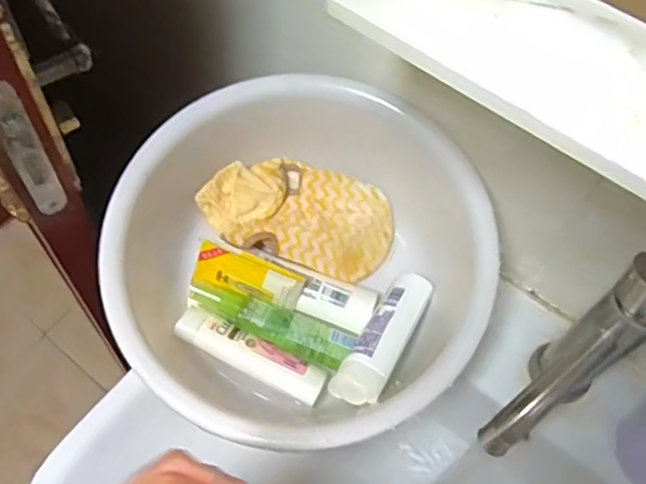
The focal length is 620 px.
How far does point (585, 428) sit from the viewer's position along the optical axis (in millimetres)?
560

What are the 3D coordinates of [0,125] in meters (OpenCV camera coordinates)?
(-0.204, -0.074, 0.388)

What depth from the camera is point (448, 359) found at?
46.6cm

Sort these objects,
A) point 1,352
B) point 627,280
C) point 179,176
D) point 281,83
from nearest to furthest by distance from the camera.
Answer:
point 627,280 → point 281,83 → point 179,176 → point 1,352

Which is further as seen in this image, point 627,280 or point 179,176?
point 179,176

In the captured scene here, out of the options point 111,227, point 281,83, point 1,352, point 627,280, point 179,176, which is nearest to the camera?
point 627,280

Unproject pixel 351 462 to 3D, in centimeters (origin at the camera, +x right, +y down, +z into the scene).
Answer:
(3.0, 23.6, 66.5)

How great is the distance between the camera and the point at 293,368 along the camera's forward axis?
53.8 centimetres

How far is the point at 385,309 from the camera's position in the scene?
0.54 metres

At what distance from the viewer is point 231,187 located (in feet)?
1.96

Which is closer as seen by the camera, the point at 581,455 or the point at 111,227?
the point at 111,227

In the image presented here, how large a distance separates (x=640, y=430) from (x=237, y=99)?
45.3 centimetres

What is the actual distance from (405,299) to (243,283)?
0.478ft

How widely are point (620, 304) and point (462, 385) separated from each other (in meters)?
0.24

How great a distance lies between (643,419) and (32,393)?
1285 millimetres

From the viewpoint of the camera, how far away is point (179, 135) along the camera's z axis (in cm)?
53.5

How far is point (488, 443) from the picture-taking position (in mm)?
453

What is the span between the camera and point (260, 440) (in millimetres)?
449

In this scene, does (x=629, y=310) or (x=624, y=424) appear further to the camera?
(x=624, y=424)

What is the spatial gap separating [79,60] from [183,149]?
158 mm

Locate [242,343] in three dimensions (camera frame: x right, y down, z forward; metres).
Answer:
(-0.070, 0.088, 0.538)

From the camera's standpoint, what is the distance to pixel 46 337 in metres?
1.42

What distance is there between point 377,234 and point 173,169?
209mm
